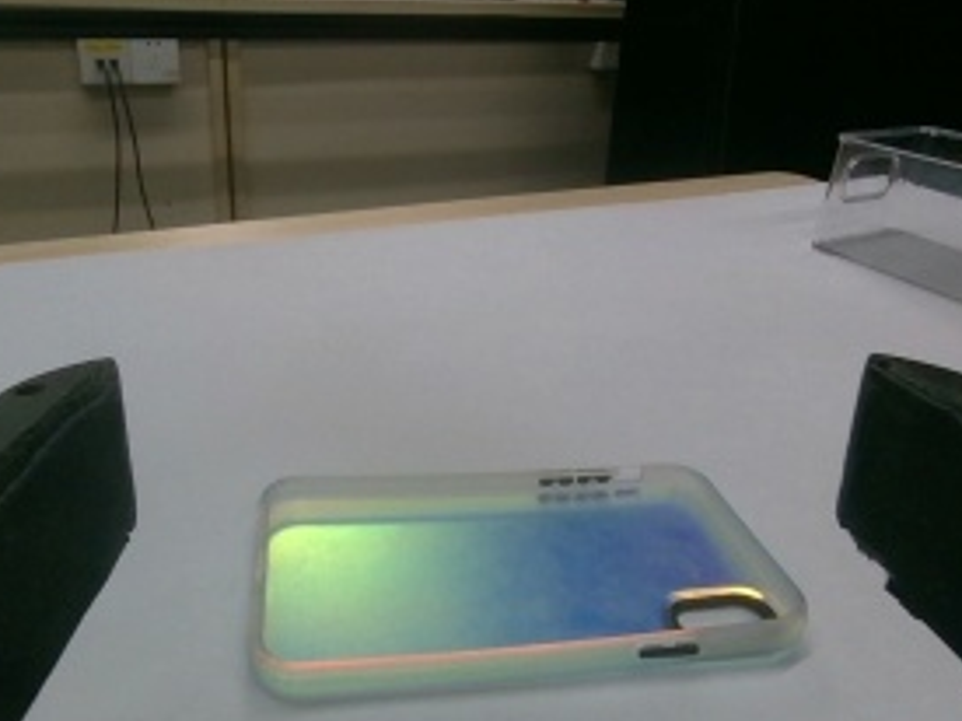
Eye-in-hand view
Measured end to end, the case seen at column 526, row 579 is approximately 15.9 centimeters.
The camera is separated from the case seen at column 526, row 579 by 22.2 centimeters.
